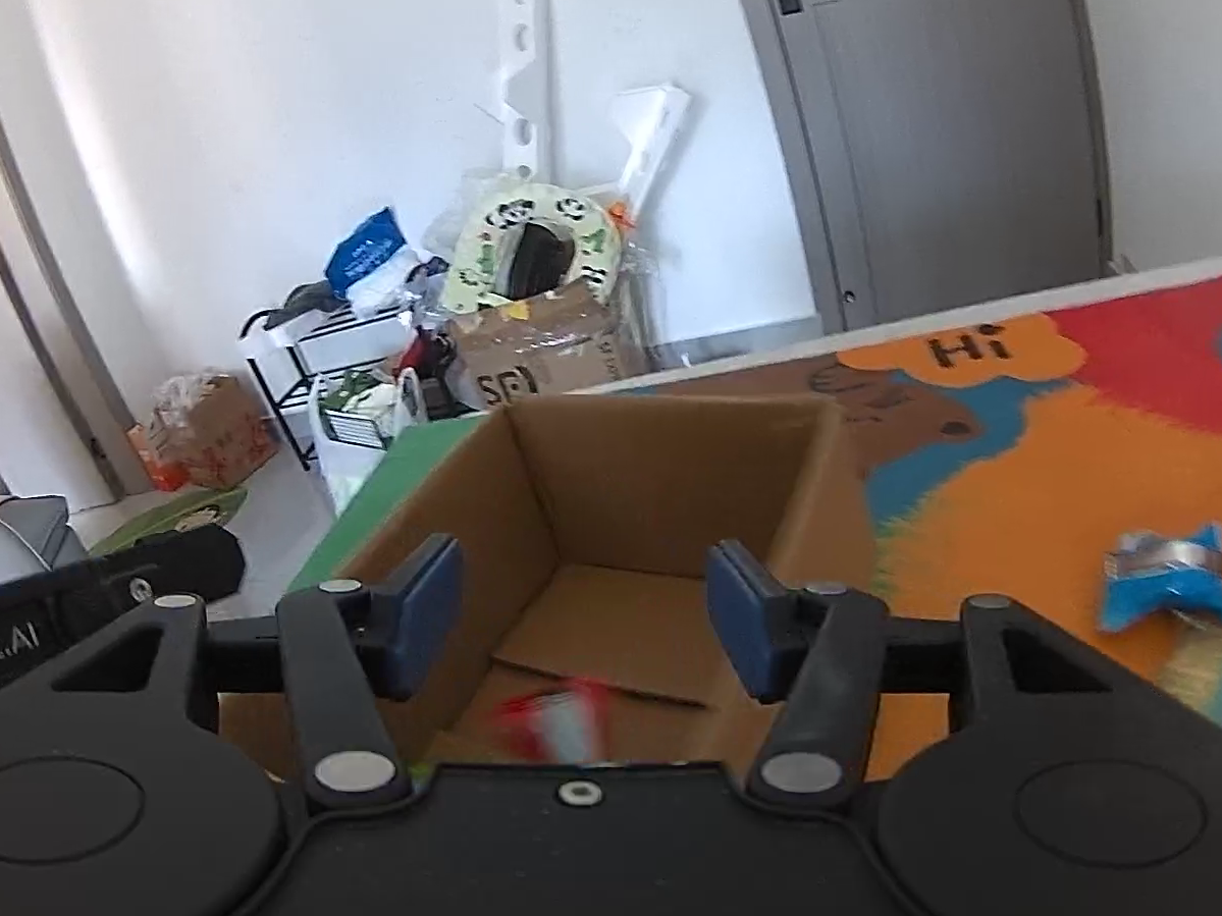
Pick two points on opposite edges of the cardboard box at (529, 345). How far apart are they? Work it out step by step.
Physical span ≈ 42.2 cm
Edges: (461, 360), (632, 324)
Span in pixels = √((632 − 461)² + (360 − 324)²) = 175 px
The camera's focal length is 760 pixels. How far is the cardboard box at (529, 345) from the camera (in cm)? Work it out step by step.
Distance = focal length × physical span / span in pixels = 760 × 42.2 / 175 = 183.3 cm
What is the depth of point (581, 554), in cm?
36.9
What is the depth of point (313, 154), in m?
2.023
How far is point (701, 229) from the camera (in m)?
1.918
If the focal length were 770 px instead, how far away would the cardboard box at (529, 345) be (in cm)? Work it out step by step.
Distance = focal length × physical span / span in pixels = 770 × 42.2 / 175 = 185.7 cm
